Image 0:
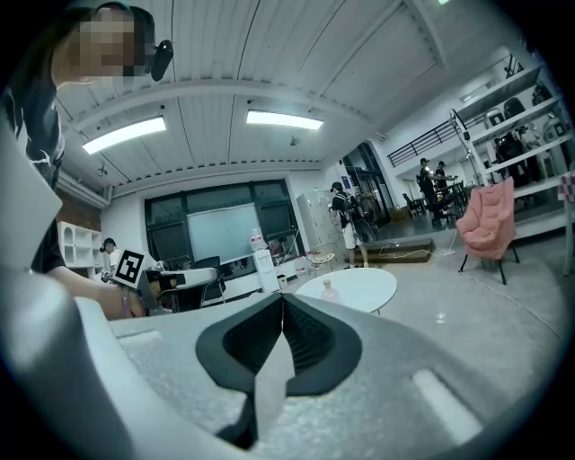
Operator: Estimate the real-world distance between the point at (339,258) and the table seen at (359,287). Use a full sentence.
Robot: The 3D distance between the point at (339,258) and the table seen at (359,287) comes to 2.53 m.
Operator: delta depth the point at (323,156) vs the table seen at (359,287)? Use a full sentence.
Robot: The additional distance from the camera to the point at (323,156), beyond the table seen at (359,287), is 2.85 m.
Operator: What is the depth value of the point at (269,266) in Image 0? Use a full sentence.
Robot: The point at (269,266) in Image 0 is at a depth of 2.43 m.
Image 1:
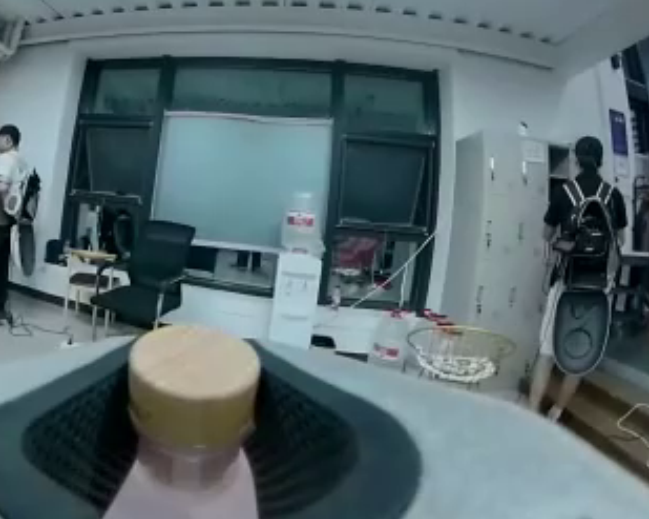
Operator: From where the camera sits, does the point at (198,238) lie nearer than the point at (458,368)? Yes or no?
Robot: No
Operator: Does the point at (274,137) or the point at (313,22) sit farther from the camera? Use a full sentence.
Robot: Comparing the point at (274,137) with the point at (313,22), the object at greater depth is the point at (274,137).
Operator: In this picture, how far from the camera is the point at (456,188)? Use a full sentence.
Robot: The image puts the point at (456,188) at a depth of 2.53 m.
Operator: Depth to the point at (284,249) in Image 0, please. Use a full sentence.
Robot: The distance between the lens and the point at (284,249) in Image 0 is 3.25 m.
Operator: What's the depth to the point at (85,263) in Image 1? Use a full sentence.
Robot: Looking through the camera, the point at (85,263) in Image 1 is about 2.23 m away.
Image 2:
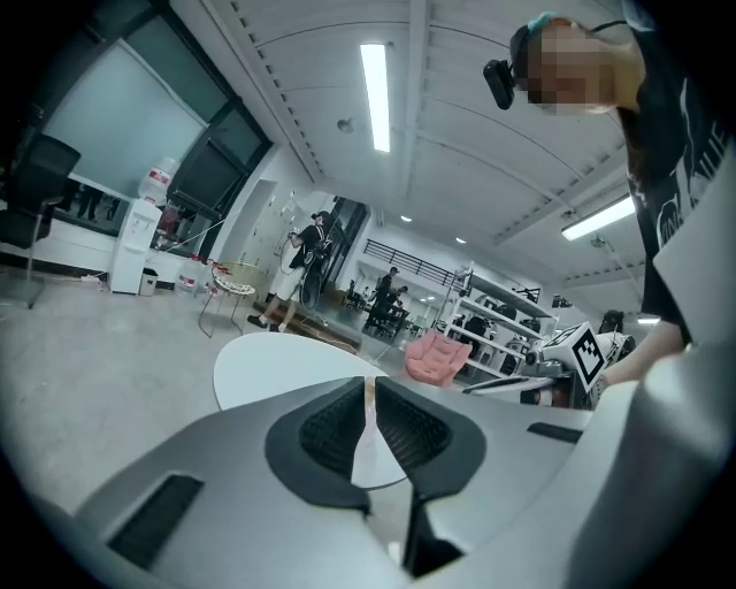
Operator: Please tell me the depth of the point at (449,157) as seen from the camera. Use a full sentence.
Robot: The point at (449,157) lies at roughly 1.64 m from the camera.
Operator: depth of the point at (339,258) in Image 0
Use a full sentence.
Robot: The range from the camera to the point at (339,258) in Image 0 is 2.90 m.
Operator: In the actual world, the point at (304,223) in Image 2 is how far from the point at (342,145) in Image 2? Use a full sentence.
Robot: The vector from the point at (304,223) in Image 2 to the point at (342,145) in Image 2 has a length of 1.42 m.
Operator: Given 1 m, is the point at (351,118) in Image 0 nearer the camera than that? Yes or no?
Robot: No
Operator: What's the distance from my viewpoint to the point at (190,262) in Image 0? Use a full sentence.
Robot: Looking through the camera, the point at (190,262) in Image 0 is about 2.37 m away.
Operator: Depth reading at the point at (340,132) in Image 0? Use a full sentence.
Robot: The depth at the point at (340,132) in Image 0 is 2.45 m.
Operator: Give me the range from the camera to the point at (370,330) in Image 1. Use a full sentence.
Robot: The depth at the point at (370,330) in Image 1 is 2.67 m.
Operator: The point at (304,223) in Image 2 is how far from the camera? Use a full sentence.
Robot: From the lens, the point at (304,223) in Image 2 is about 2.82 m away.
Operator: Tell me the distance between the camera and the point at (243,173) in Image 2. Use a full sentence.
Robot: Along the camera's viewing axis, the point at (243,173) in Image 2 is 1.89 m out.
